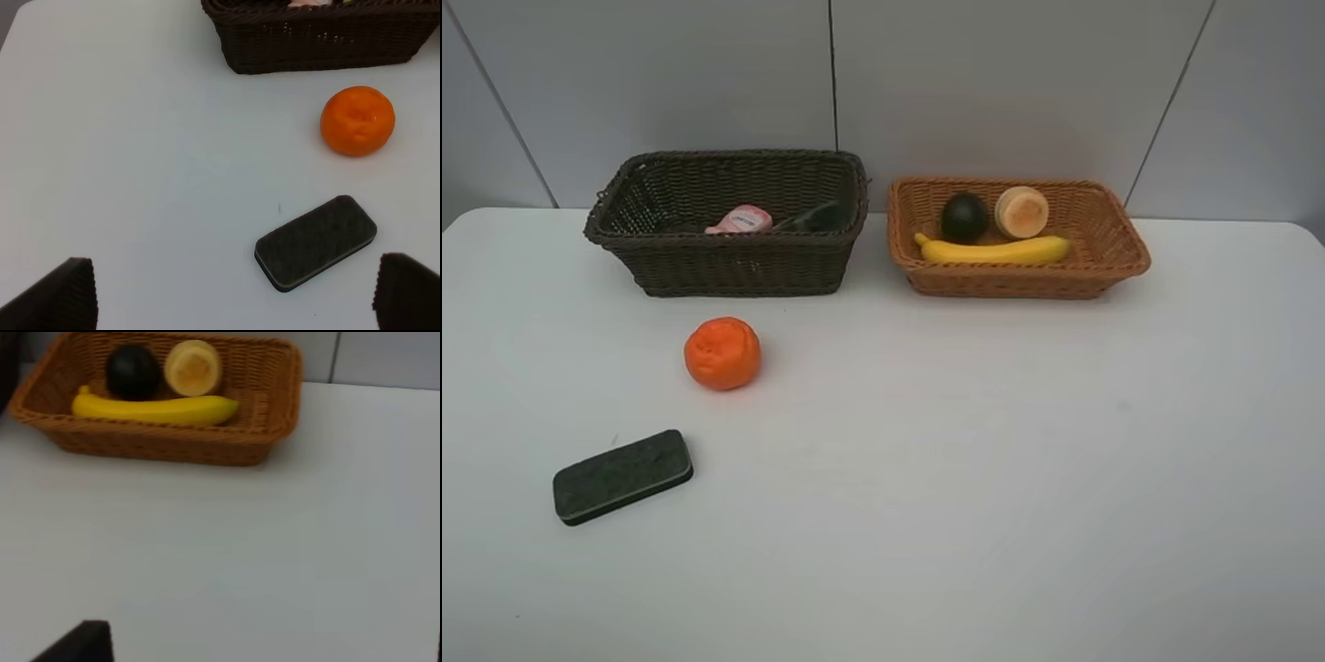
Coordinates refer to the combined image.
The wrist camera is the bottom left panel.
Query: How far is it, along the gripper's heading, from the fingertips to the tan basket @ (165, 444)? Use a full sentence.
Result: Measured along the approach axis, the fingertips are short of the tan basket @ (165, 444) by 0.412 m.
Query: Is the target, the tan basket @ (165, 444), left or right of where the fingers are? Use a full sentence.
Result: With respect to the fingers, the tan basket @ (165, 444) is located on the left.
